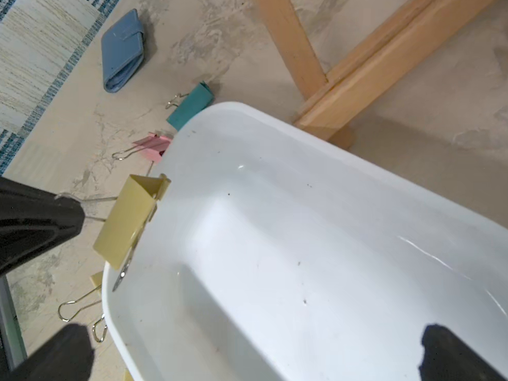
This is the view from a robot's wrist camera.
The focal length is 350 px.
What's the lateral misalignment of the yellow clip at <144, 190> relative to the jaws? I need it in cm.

Left: 5.6 centimetres.

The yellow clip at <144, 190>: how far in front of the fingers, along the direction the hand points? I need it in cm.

8.5 centimetres.

